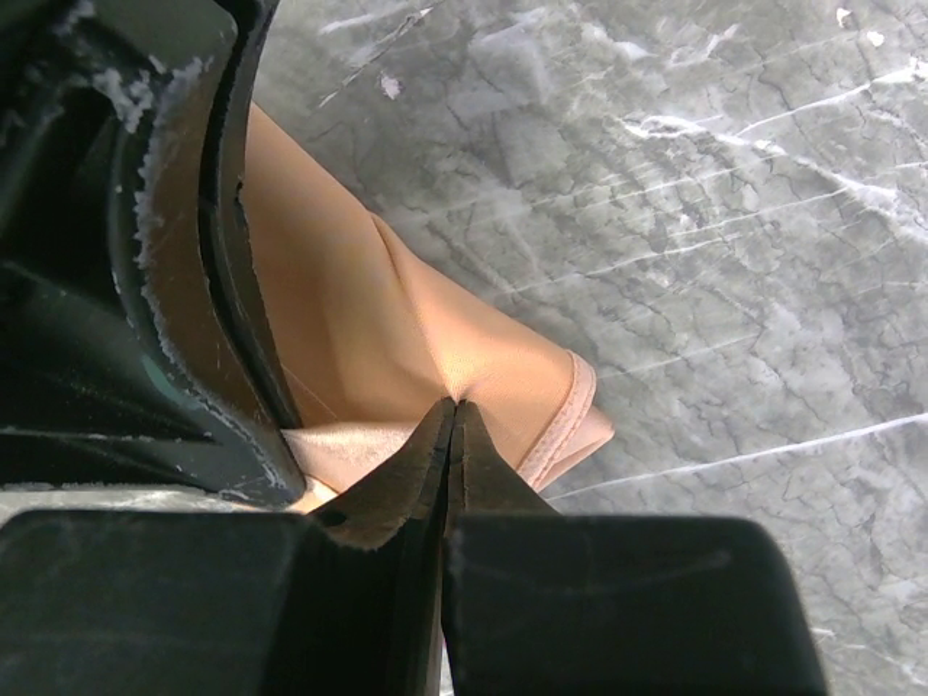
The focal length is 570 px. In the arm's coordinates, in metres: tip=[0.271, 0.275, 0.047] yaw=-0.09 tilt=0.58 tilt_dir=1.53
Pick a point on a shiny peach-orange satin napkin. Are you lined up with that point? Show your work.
Shiny peach-orange satin napkin: at (379, 337)
Where the gripper would land: (462, 371)
Error right in the picture: about -0.019 m
Error up in the picture: about 0.021 m
Picture right, in the arm's axes = (cos(yaw), sin(yaw)) = (cos(-0.09), sin(-0.09)) = (0.996, -0.090)
Picture up, in the arm's axes = (-sin(yaw), cos(yaw)) = (0.090, 0.996)
Move = error right * picture right + error up * picture up = -0.019 * (0.996, -0.090) + 0.021 * (0.090, 0.996) = (-0.017, 0.023) m
Goal = tip + move = (0.271, 0.275) + (-0.017, 0.023) = (0.254, 0.298) m
Length of the move = sqrt((-0.017)^2 + 0.023^2) = 0.029 m
Lined up (within 0.02 m)? 0.029 >= 0.02, so no
